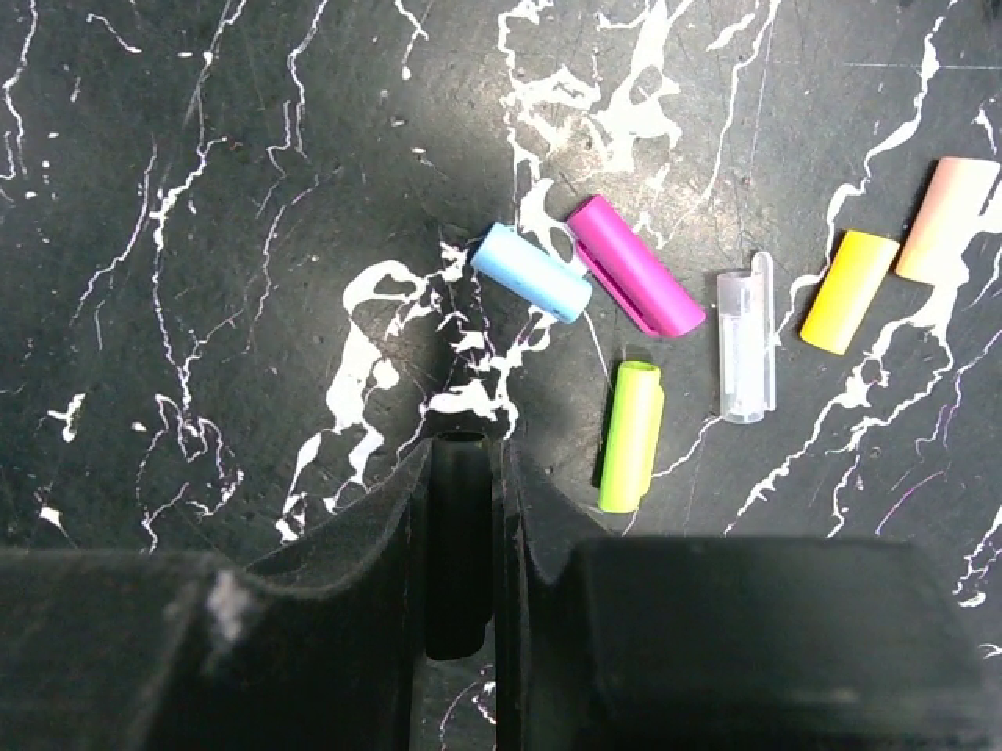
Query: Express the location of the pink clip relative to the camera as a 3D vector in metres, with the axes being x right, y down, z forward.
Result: (0.028, -0.030, 0.151)
